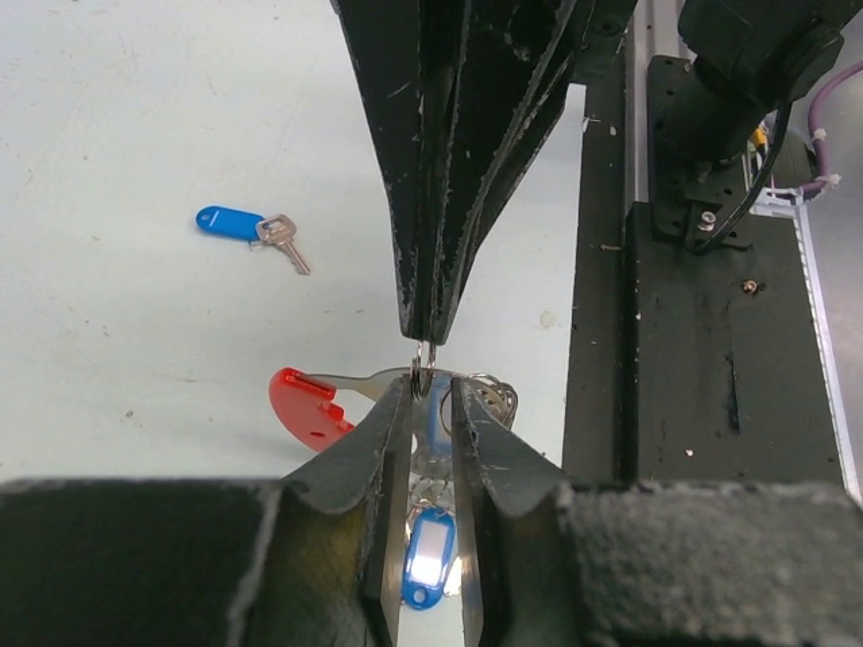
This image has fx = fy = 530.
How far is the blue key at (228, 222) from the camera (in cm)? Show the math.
Actual size ≈ 4.1 cm
Endpoints: (196, 216), (255, 228)
Apparent size = sqrt((255 - 196)^2 + (228 - 216)^2) = 60 px
Depth = focal length * actual size / apparent size = 530 * 4.1 / 60 = 36.2 cm
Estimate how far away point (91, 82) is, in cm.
41.7
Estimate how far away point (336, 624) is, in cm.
5.6
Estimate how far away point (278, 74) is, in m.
0.434
